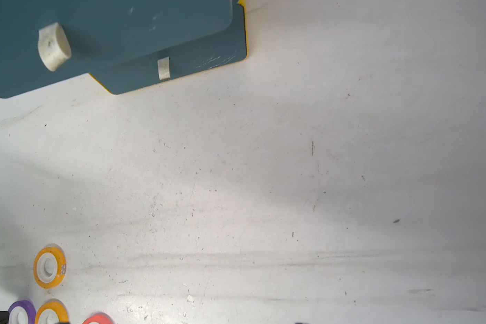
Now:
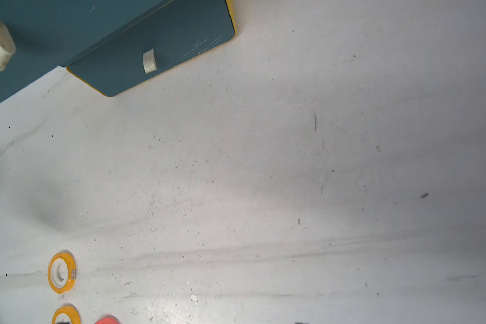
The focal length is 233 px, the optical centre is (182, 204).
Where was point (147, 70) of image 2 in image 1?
[161, 77]
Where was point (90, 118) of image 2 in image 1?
[91, 112]
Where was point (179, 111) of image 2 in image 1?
[186, 119]
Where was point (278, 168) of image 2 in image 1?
[277, 185]
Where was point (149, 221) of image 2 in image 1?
[148, 222]
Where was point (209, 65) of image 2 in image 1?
[218, 80]
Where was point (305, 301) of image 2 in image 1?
[294, 305]
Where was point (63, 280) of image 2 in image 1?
[50, 275]
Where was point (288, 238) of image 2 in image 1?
[282, 248]
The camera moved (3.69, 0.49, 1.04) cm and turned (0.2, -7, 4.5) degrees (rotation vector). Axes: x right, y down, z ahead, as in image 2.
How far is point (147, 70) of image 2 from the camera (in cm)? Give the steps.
In image 1: (161, 77)
Lens distortion: small, but non-square pixels can throw off triangulation
Depth by eye ~ 26.0 cm
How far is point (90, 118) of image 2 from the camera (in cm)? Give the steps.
In image 1: (91, 112)
Lens distortion: small, but non-square pixels can throw off triangulation
Depth by eye ~ 35.7 cm
